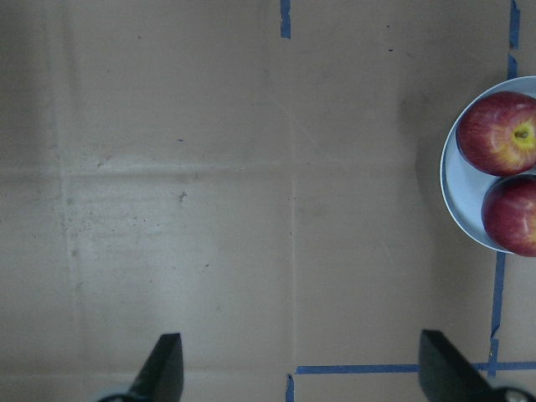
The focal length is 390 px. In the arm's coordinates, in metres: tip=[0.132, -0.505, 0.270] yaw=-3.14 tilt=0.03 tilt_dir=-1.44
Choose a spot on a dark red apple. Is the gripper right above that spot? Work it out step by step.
Dark red apple: at (496, 133)
Where the gripper would land: (283, 235)
Offset right in the picture ≈ 0.187 m
Offset up in the picture ≈ 0.099 m
Picture right, in the arm's axes = (cos(yaw), sin(yaw)) = (cos(-3.14), sin(-3.14)) = (-1.000, -0.002)
Picture up, in the arm's axes = (-sin(yaw), cos(yaw)) = (0.002, -1.000)
Move = offset right * picture right + offset up * picture up = 0.187 * (-1.000, -0.002) + 0.099 * (0.002, -1.000) = (-0.187, -0.099) m
New position = tip + move = (0.132, -0.505) + (-0.187, -0.099) = (-0.055, -0.604) m
Distance to move = sqrt((-0.187)^2 + (-0.099)^2) = 0.212 m
Lined up (within 0.02 m)? 0.212 >= 0.02, so no
